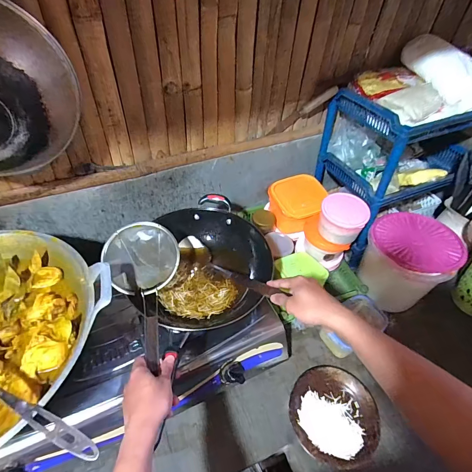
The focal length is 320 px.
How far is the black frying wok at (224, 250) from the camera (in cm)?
72.0
